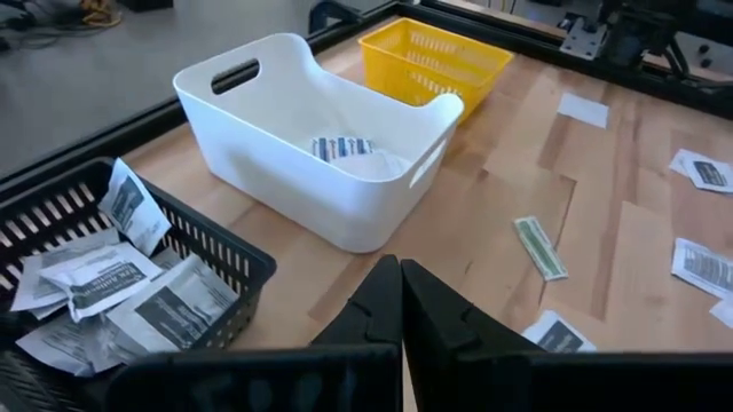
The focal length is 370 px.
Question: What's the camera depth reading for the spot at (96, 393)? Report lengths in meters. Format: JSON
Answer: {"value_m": 0.191}

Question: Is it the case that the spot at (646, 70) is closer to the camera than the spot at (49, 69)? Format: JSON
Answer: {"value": true}

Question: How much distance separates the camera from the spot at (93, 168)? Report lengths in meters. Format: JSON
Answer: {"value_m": 0.240}

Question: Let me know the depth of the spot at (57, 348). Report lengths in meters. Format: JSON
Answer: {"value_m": 0.197}

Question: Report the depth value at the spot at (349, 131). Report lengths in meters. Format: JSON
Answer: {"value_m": 0.370}

